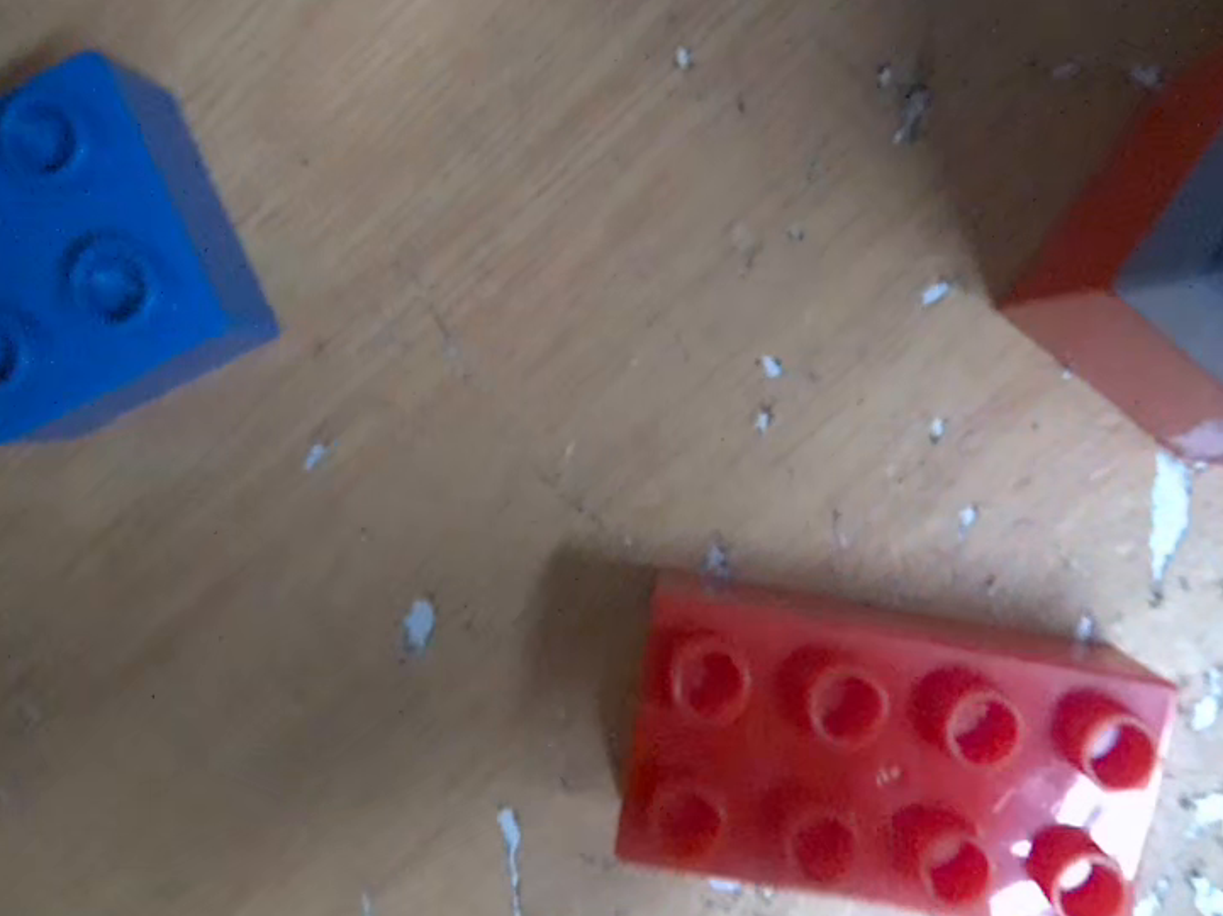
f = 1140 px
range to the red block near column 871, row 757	0.135m
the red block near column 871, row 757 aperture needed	0.032m
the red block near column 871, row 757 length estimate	0.061m
